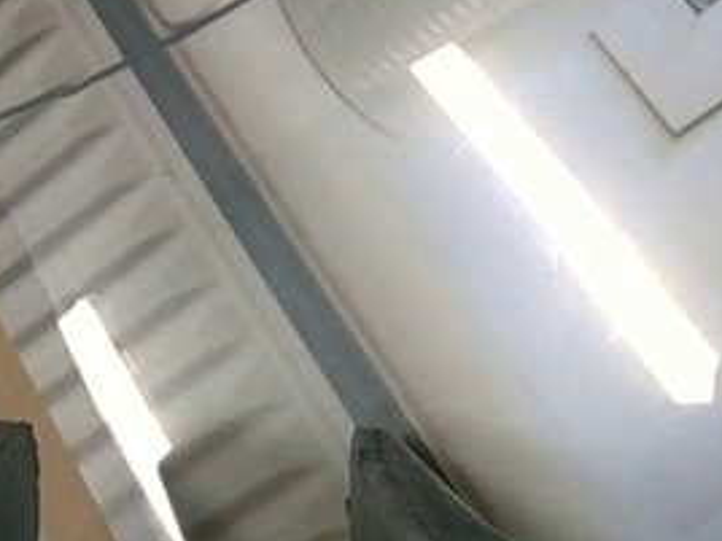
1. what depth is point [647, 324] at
0.148 m
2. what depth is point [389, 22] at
0.162 m
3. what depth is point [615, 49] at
0.153 m
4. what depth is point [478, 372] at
0.153 m
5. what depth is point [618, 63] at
0.153 m
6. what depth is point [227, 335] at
0.164 m
